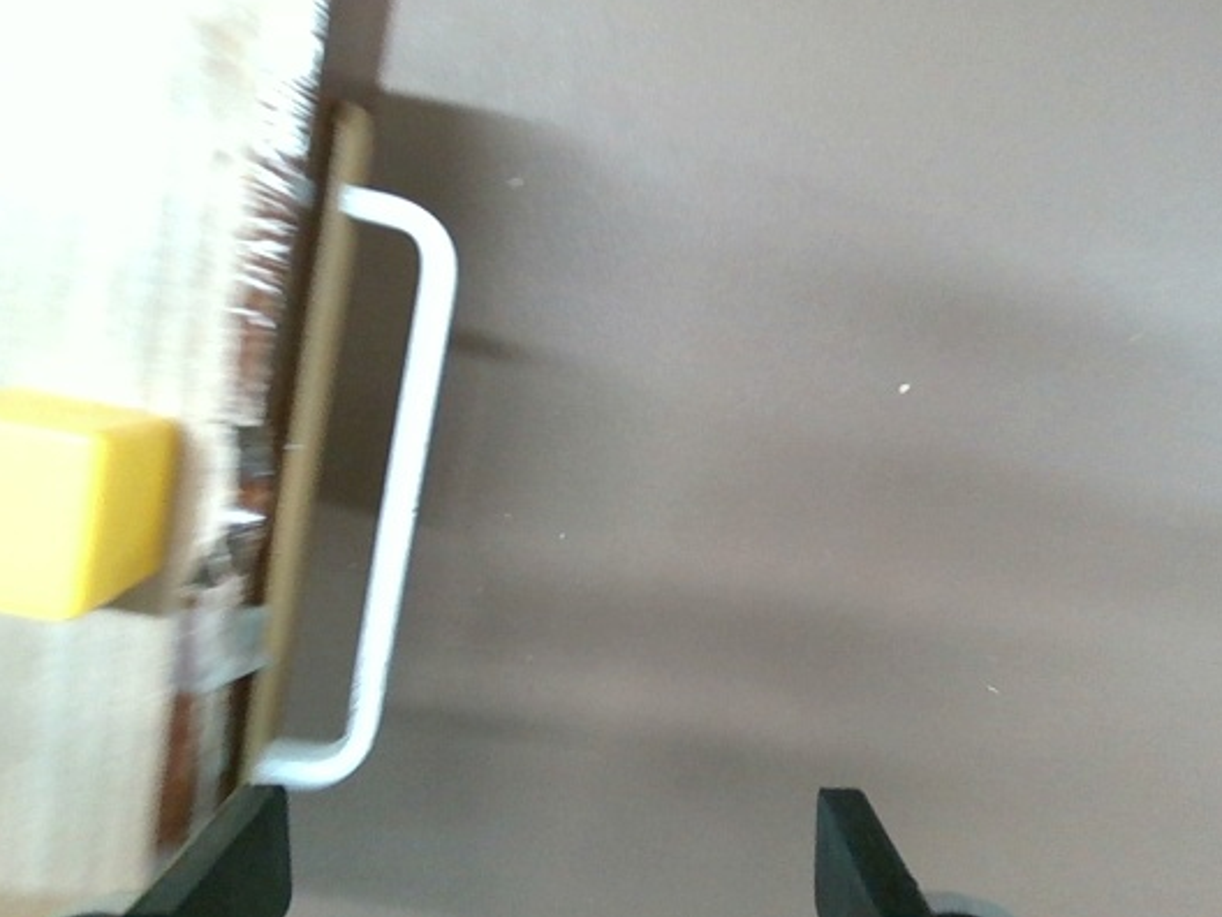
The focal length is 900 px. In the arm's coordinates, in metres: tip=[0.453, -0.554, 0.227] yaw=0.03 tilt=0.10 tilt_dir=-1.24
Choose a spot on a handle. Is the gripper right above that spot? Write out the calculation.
Handle: pixel (306, 765)
Going straight down, the gripper lands at: (574, 523)
Gap right in the image ≈ -0.076 m
Gap up in the image ≈ -0.034 m
Image right, in the arm's axes = (cos(yaw), sin(yaw)) = (cos(0.03), sin(0.03)) = (1.000, 0.030)
Image up, in the arm's axes = (-sin(yaw), cos(yaw)) = (-0.030, 1.000)
Move = gap right × image right + gap up × image up = -0.076 × (1.000, 0.030) + (-0.034) × (-0.030, 1.000) = (-0.075, -0.036) m
New position = tip + move = (0.453, -0.554) + (-0.075, -0.036) = (0.378, -0.590) m
Length of the move = √((-0.075)² + (-0.036)²) = 0.083 m
Lined up (within 0.02 m)? 0.083 ≥ 0.02, so no
